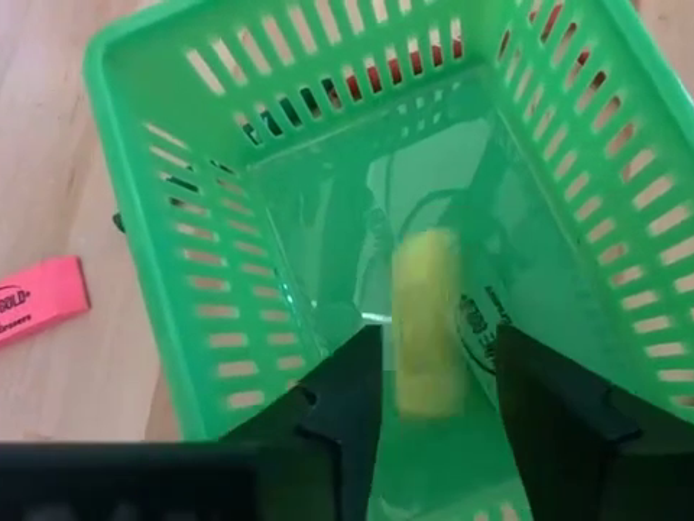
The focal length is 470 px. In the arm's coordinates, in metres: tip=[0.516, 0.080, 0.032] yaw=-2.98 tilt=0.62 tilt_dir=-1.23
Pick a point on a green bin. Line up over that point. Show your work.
Green bin: at (418, 217)
Spot straight below the gripper: (446, 349)
Error right in the image ≈ -0.008 m
Error up in the image ≈ 0.042 m
Image right, in the arm's axes = (cos(yaw), sin(yaw)) = (cos(-2.98), sin(-2.98)) = (-0.987, -0.161)
Image up, in the arm's axes = (-sin(yaw), cos(yaw)) = (0.161, -0.987)
Move = error right × image right + error up × image up = -0.008 × (-0.987, -0.161) + 0.042 × (0.161, -0.987) = (0.015, -0.040) m
Target = tip + move = (0.516, 0.080) + (0.015, -0.040) = (0.531, 0.040) m
Length of the move = √(0.015² + (-0.040)²) = 0.043 m
Lined up already (within 0.02 m)? 0.043 ≥ 0.02, so no
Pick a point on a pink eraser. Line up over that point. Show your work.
Pink eraser: at (9, 308)
Spot straight below the gripper: (446, 349)
Error right in the image ≈ -0.143 m
Error up in the image ≈ 0.014 m
Image right, in the arm's axes = (cos(yaw), sin(yaw)) = (cos(-2.98), sin(-2.98)) = (-0.987, -0.161)
Image up, in the arm's axes = (-sin(yaw), cos(yaw)) = (0.161, -0.987)
Move = error right × image right + error up × image up = -0.143 × (-0.987, -0.161) + 0.014 × (0.161, -0.987) = (0.143, 0.009) m
Target = tip + move = (0.516, 0.080) + (0.143, 0.009) = (0.659, 0.089) m
Length of the move = √(0.143² + 0.009²) = 0.143 m
Lined up already (within 0.02 m)? 0.143 ≥ 0.02, so no
